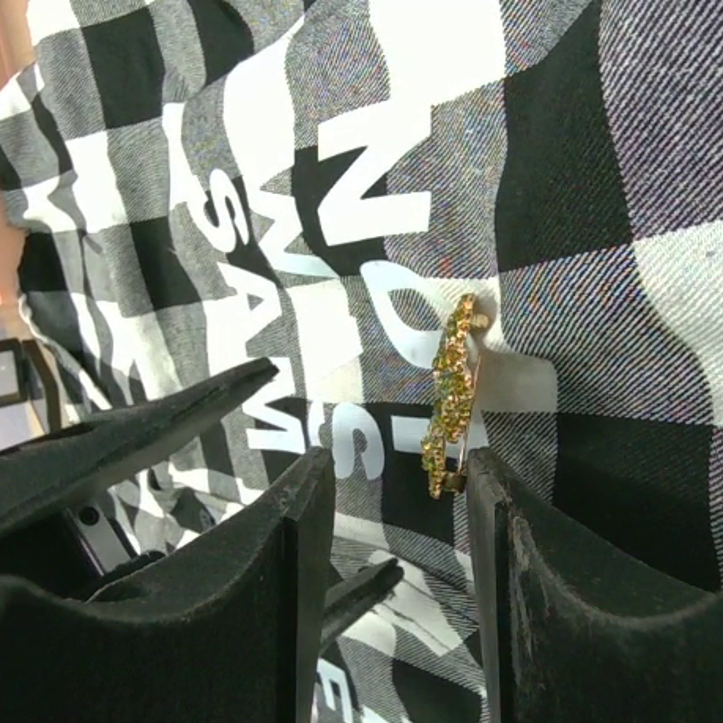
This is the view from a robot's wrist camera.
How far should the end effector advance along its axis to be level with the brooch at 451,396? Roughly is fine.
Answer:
16 mm
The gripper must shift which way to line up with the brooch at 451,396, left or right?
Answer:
right
